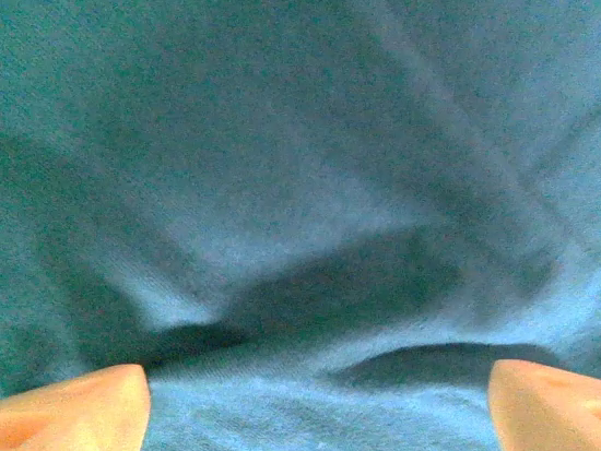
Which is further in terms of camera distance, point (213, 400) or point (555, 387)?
point (213, 400)

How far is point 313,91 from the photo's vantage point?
0.092 meters

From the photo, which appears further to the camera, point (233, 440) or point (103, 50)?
point (233, 440)

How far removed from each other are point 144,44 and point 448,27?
0.219 ft

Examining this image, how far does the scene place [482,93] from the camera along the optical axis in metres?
0.101

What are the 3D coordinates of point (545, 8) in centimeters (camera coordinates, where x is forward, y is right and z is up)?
(9.8, 5.8, 5.1)

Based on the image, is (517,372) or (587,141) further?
(587,141)

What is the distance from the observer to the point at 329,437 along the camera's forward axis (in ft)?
0.388

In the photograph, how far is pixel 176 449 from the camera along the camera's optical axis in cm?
11.1

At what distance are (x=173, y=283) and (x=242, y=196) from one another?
0.085ft

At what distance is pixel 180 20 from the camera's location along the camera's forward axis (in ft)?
0.284

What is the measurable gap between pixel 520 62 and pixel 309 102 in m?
0.053

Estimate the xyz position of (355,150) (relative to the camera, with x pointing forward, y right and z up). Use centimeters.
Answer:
(9.8, 1.3, 1.7)

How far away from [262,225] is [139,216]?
27 millimetres

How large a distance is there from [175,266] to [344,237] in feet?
0.132

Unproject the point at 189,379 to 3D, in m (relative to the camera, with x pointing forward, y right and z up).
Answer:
(0.099, -0.026, -0.036)

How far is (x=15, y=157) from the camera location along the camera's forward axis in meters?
0.089

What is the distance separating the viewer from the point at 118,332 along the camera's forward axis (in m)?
0.097

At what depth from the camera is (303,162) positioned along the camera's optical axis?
101mm

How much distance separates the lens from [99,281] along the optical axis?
0.310 feet
